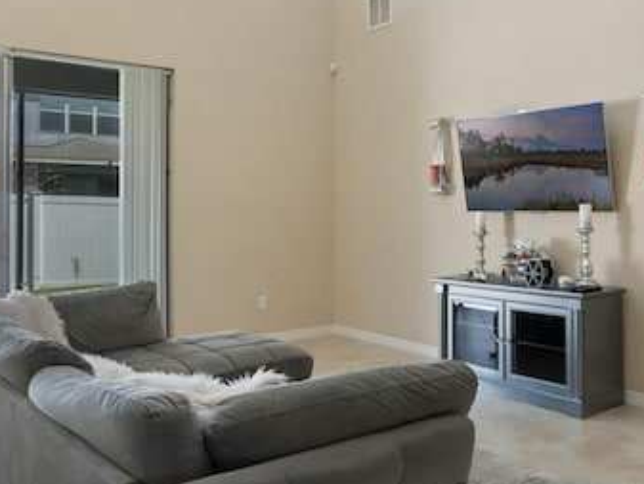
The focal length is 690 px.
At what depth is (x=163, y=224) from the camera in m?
5.99

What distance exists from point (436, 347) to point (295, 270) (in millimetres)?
1631

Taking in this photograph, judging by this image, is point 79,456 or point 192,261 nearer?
point 79,456

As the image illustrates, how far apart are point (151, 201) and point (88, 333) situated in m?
2.05

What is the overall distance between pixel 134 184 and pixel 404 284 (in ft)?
8.03

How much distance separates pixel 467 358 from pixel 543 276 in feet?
2.72

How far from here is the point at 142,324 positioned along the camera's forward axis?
14.1 feet

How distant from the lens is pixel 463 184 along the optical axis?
5.47 metres

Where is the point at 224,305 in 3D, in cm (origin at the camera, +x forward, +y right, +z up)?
(628, -85, -55)

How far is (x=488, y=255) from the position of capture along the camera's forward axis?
532 centimetres

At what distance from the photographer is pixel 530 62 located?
16.1 ft

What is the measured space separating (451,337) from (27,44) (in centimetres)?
383

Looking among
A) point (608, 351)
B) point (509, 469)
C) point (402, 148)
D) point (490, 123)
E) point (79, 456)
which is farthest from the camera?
point (402, 148)

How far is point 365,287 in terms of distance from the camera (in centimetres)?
654

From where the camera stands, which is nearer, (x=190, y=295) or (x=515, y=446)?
(x=515, y=446)

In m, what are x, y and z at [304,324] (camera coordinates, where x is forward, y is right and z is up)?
(6.79, -0.15, -0.79)

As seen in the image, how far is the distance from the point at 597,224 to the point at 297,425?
3345mm

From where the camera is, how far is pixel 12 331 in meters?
2.59

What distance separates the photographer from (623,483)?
318cm

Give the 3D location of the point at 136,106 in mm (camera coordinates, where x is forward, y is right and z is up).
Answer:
(5869, -1538, 1142)

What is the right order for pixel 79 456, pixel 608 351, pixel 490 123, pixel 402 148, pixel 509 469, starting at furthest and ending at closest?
pixel 402 148
pixel 490 123
pixel 608 351
pixel 509 469
pixel 79 456

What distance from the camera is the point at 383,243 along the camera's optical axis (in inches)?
249

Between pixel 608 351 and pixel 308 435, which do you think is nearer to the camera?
pixel 308 435
